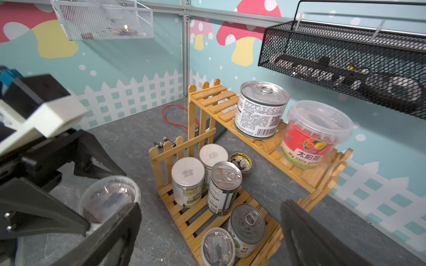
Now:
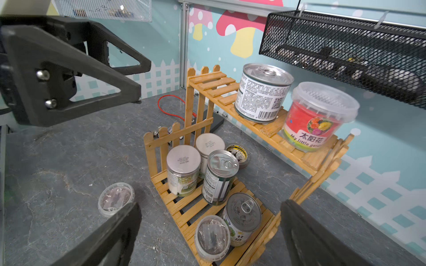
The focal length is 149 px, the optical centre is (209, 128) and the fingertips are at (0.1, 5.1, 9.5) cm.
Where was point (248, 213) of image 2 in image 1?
[253, 225]
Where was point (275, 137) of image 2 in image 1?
[274, 154]
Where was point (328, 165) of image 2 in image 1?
[326, 182]
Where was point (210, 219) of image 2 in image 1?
[215, 231]
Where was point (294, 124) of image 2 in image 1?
[291, 143]
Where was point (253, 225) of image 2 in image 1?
[257, 237]
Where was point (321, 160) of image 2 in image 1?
[319, 177]
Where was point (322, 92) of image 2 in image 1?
[318, 110]
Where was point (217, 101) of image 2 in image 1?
[217, 118]
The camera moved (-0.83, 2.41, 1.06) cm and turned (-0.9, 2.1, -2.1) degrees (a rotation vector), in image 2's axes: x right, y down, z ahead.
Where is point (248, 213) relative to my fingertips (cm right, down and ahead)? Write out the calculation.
Match in image 1: (253, 225)
Lens distortion: small
Corrected for the turn = (253, 225) rotated by (0.9, -2.1, 2.1) degrees = (243, 222)
Disparity in y = 222 - 213 = 9 px, too small to triangulate
Estimated depth ≈ 31.3 cm
Right of the camera ≈ 8.2 cm
Down from the camera ≈ 16.7 cm
Offset = (right, down, depth) - fingertips = (8.2, 16.7, 31.3) - (0.1, 5.1, 9.5) = (8.1, 11.6, 21.8) cm
Would closing now pinch that exact spot? no
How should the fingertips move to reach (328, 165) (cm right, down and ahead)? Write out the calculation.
Match in image 1: (326, 182)
Lens distortion: small
Corrected for the turn = (326, 182) rotated by (0.9, -2.1, 2.1) degrees = (315, 182)
Disparity in y = 182 - 165 = 17 px
Pixels from centre = 182 - 128 = 54 px
Depth = (focal length × move down - pixels from centre × move ahead) / disparity = (149 × 2.41 - 54 × 1.06) / 17 = (359.09 - 57.24) / 17 = 301.85 / 17 = 17.8 cm
Right of the camera ≈ 14.3 cm
Down from the camera ≈ 4.1 cm
Offset = (right, down, depth) - fingertips = (14.3, 4.1, 17.8) - (0.1, 5.1, 9.5) = (14.2, -1.0, 8.3) cm
Would closing now pinch that exact spot? no
